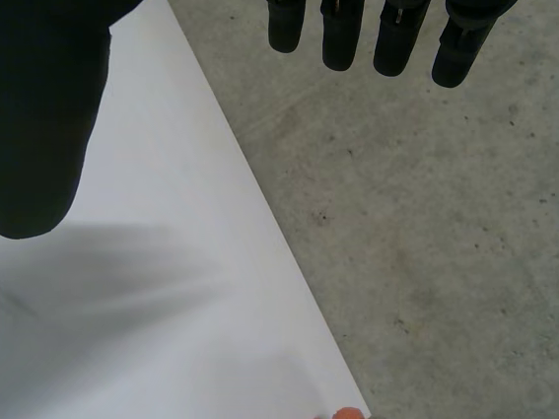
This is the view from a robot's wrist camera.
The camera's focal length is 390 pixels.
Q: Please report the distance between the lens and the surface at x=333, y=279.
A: Estimated at 65.1 centimetres.
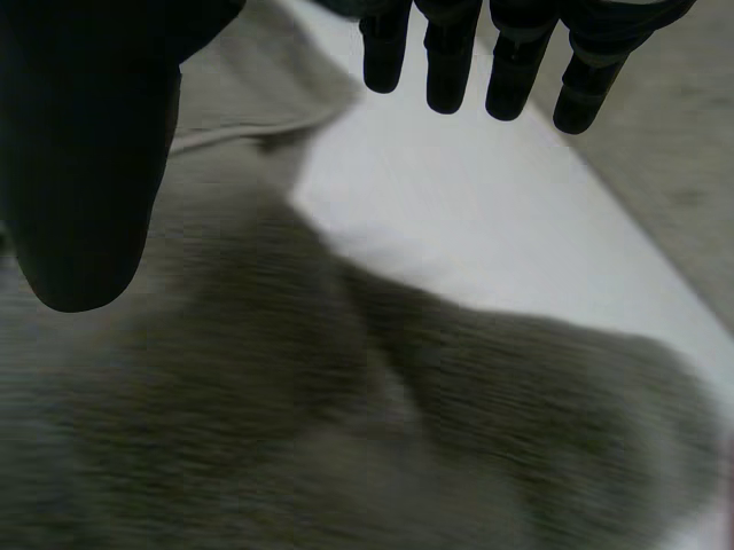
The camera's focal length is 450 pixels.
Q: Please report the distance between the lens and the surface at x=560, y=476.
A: Estimated at 26.9 centimetres.
